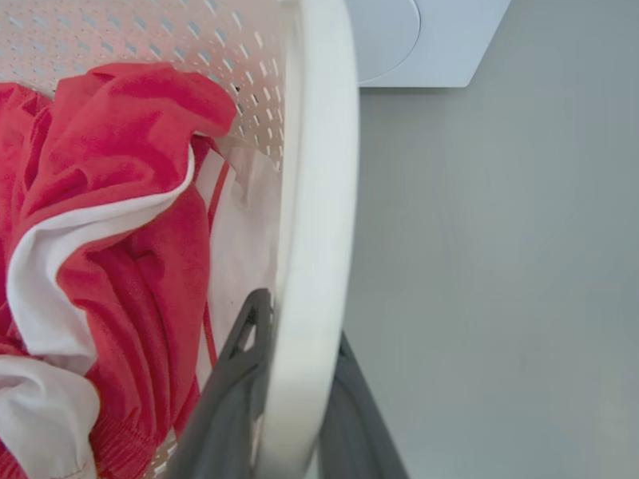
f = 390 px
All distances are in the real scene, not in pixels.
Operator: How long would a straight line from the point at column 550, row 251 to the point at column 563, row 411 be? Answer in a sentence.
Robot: A straight line from the point at column 550, row 251 to the point at column 563, row 411 would be 10.8 centimeters long.
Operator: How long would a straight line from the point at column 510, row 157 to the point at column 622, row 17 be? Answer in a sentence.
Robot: A straight line from the point at column 510, row 157 to the point at column 622, row 17 would be 14.1 centimeters long.
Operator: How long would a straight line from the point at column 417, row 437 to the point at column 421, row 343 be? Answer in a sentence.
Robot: A straight line from the point at column 417, row 437 to the point at column 421, row 343 would be 6.2 centimeters long.
